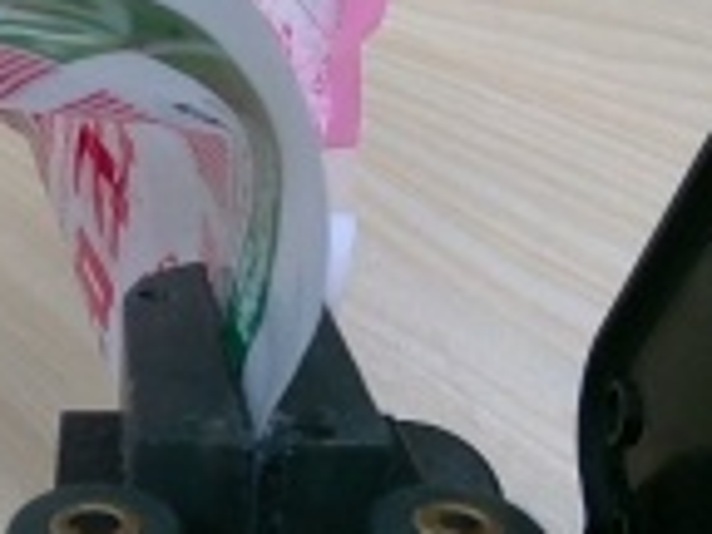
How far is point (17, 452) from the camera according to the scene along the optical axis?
11.65 inches

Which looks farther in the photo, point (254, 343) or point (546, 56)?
point (546, 56)

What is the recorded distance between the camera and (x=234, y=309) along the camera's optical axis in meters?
0.101

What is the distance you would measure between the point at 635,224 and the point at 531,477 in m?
0.088

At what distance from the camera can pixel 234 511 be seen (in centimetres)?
8.1

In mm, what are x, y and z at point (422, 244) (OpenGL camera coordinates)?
(18, 7, -331)

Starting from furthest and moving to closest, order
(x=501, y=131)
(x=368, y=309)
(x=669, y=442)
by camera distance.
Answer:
(x=501, y=131)
(x=368, y=309)
(x=669, y=442)

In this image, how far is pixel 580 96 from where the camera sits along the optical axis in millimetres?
364

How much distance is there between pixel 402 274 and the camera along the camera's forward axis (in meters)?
0.325

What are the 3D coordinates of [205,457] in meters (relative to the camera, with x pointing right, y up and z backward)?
(-0.011, -0.014, -0.080)

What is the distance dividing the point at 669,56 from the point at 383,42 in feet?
0.302

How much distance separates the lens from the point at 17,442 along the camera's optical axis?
298 mm

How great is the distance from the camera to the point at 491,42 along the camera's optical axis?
0.385 metres

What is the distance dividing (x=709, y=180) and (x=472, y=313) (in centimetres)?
16.9

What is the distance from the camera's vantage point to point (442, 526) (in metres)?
0.076

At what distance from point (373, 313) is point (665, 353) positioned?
162mm

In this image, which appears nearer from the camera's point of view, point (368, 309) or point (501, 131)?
point (368, 309)

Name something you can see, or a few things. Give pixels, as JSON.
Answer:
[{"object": "bag", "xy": [66, 12]}]
